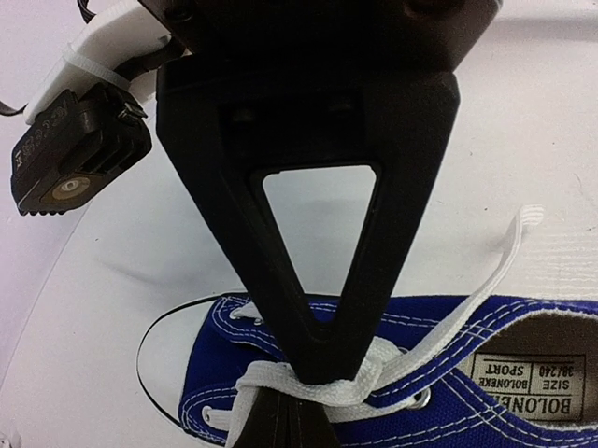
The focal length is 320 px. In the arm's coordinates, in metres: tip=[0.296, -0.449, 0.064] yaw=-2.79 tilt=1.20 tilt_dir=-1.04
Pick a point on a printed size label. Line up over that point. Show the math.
Printed size label: at (538, 387)
Going straight down, the gripper lands at: (343, 400)
Gap right in the picture ≈ 0.087 m
Gap up in the picture ≈ -0.016 m, after correcting for the viewing angle (in raw pixels, the point is above the landing spot)
Picture right, in the arm's axes = (cos(yaw), sin(yaw)) = (cos(-2.79), sin(-2.79)) = (-0.939, -0.344)
Picture up, in the arm's axes = (-sin(yaw), cos(yaw)) = (0.344, -0.939)
Move = gap right * picture right + gap up * picture up = 0.087 * (-0.939, -0.344) + (-0.016) * (0.344, -0.939) = (-0.087, -0.015) m
Target = tip + move = (0.296, -0.449) + (-0.087, -0.015) = (0.209, -0.464) m
Length of the move = sqrt((-0.087)^2 + (-0.015)^2) = 0.088 m
Already lined up (within 0.02 m)? 0.088 >= 0.02, so no
